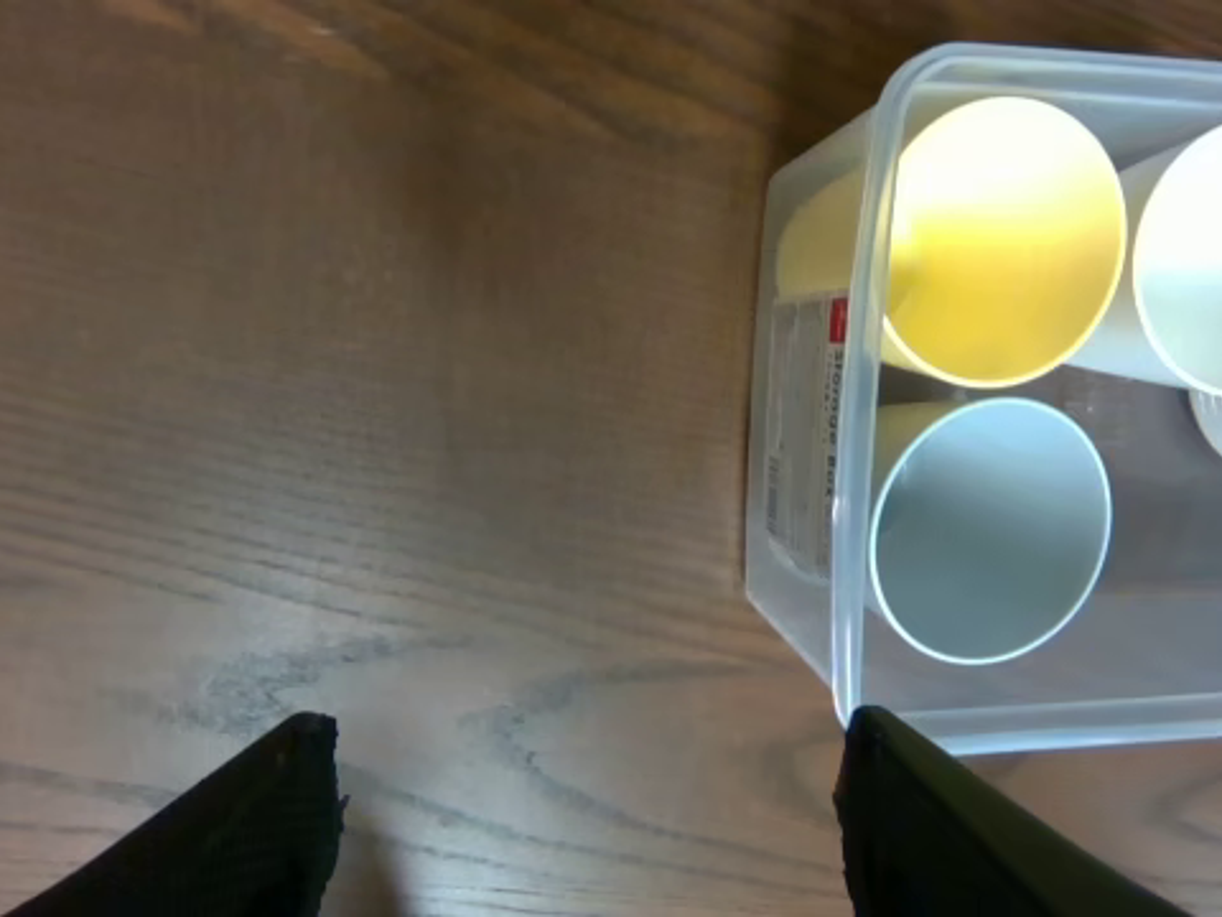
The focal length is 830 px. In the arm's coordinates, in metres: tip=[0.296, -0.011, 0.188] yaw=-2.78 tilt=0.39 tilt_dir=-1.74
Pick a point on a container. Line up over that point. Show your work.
Container: at (1218, 645)
Spot straight below the gripper: (454, 486)
Offset right in the image ≈ 0.336 m
Offset up in the image ≈ -0.078 m
Image right, in the arm's axes = (cos(yaw), sin(yaw)) = (cos(-2.78), sin(-2.78)) = (-0.935, -0.354)
Image up, in the arm's axes = (-sin(yaw), cos(yaw)) = (0.354, -0.935)
Move = offset right × image right + offset up × image up = 0.336 × (-0.935, -0.354) + (-0.078) × (0.354, -0.935) = (-0.342, -0.046) m
New position = tip + move = (0.296, -0.011) + (-0.342, -0.046) = (-0.046, -0.057) m
Distance to move = √((-0.342)² + (-0.046)²) = 0.345 m
Lined up before moving (within 0.02 m)? 0.345 ≥ 0.02, so no
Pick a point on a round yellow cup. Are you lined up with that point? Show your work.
Round yellow cup: at (1009, 205)
Spot straight below the gripper: (454, 486)
Offset right in the image ≈ 0.164 m
Offset up in the image ≈ 0.093 m
Image right, in the arm's axes = (cos(yaw), sin(yaw)) = (cos(-2.78), sin(-2.78)) = (-0.935, -0.354)
Image up, in the arm's axes = (-sin(yaw), cos(yaw)) = (0.354, -0.935)
Move = offset right × image right + offset up × image up = 0.164 × (-0.935, -0.354) + 0.093 × (0.354, -0.935) = (-0.120, -0.145) m
New position = tip + move = (0.296, -0.011) + (-0.120, -0.145) = (0.176, -0.156) m
Distance to move = √((-0.120)² + (-0.145)²) = 0.188 m
Lined up (within 0.02 m)? 0.188 ≥ 0.02, so no
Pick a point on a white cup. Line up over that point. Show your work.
White cup: at (991, 508)
Spot straight below the gripper: (454, 486)
Offset right in the image ≈ 0.172 m
Offset up in the image ≈ -0.002 m
Image right, in the arm's axes = (cos(yaw), sin(yaw)) = (cos(-2.78), sin(-2.78)) = (-0.935, -0.354)
Image up, in the arm's axes = (-sin(yaw), cos(yaw)) = (0.354, -0.935)
Move = offset right × image right + offset up × image up = 0.172 × (-0.935, -0.354) + (-0.002) × (0.354, -0.935) = (-0.162, -0.059) m
New position = tip + move = (0.296, -0.011) + (-0.162, -0.059) = (0.134, -0.070) m
Distance to move = √((-0.162)² + (-0.059)²) = 0.172 m
Lined up before moving (within 0.02 m)? 0.172 ≥ 0.02, so no
